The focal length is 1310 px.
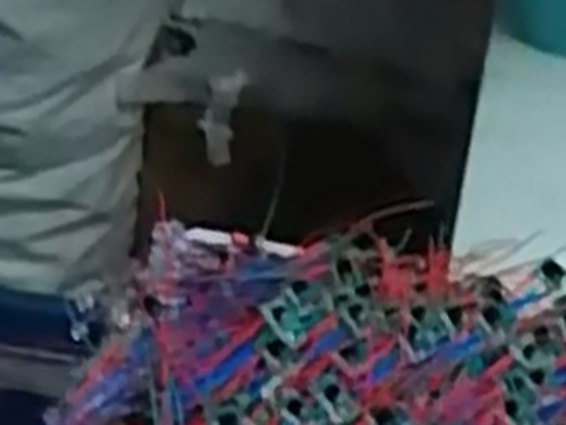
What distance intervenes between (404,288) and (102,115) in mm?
681

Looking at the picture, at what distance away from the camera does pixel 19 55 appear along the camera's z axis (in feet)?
3.408

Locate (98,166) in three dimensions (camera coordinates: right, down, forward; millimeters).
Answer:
(-162, -40, 1146)

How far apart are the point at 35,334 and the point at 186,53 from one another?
0.300 meters

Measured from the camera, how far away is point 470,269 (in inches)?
18.75

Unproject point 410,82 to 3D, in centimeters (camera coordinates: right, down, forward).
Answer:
(11.5, -11.7, 117.6)

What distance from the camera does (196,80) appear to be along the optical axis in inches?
44.65

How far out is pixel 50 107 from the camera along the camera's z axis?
3.540ft

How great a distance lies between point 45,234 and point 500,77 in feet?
1.822

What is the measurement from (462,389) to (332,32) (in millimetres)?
717

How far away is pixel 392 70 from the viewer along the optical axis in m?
1.165

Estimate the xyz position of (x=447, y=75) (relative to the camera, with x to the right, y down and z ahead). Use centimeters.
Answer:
(14.7, -12.3, 117.3)

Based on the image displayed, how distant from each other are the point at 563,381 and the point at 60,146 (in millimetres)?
744

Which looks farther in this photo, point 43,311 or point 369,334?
point 43,311

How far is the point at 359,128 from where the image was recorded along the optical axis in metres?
1.186

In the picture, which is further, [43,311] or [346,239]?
[43,311]

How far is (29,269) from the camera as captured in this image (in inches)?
47.27

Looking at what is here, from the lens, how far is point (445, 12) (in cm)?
113.1

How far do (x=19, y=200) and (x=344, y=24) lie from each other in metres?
0.322

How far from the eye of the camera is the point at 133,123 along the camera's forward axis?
1137mm
